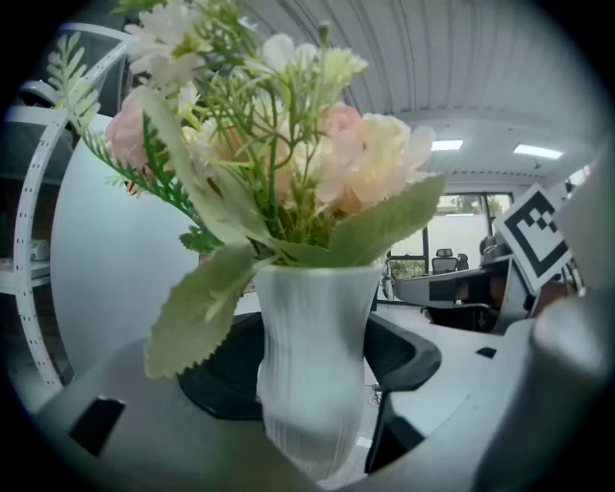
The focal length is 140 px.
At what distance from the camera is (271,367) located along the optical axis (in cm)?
6.6

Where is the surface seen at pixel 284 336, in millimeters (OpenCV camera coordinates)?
(-12, 45, 64)

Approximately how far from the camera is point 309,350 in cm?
6.2

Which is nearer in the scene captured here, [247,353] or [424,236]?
[247,353]

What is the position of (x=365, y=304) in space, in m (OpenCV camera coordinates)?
(0.029, 0.030, 0.069)

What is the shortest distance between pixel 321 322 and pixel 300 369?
0.099 feet

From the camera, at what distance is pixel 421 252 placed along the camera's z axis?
10.461 feet

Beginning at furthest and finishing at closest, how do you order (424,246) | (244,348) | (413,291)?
(424,246) > (413,291) > (244,348)

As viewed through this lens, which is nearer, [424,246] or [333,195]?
[333,195]

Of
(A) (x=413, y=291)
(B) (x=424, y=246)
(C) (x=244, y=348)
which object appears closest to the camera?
(C) (x=244, y=348)

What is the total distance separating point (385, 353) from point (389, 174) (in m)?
0.09

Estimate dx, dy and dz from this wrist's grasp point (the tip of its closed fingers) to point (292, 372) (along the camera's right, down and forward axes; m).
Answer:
(-0.017, 0.013, -0.049)

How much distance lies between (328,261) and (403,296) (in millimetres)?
130

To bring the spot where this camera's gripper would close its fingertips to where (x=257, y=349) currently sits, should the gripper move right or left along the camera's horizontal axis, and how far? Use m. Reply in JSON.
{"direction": "left", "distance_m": 0.038}

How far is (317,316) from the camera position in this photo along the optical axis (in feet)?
0.20

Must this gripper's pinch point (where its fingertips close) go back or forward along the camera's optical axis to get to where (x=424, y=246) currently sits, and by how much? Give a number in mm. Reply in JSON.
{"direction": "forward", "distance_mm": 3035}

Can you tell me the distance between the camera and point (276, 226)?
6.7cm

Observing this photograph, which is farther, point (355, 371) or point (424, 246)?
point (424, 246)

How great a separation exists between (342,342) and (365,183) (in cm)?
8.2

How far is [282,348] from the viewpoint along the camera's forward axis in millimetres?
64

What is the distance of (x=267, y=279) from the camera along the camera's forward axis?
0.210ft

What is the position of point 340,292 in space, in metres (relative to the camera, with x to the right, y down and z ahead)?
(0.014, 0.021, 0.061)

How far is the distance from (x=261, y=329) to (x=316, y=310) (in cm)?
3.9

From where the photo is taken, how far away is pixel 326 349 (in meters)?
0.06

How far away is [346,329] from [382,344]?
0.02 m

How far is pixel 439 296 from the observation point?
0.358 ft

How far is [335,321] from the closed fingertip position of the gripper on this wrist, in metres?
0.05
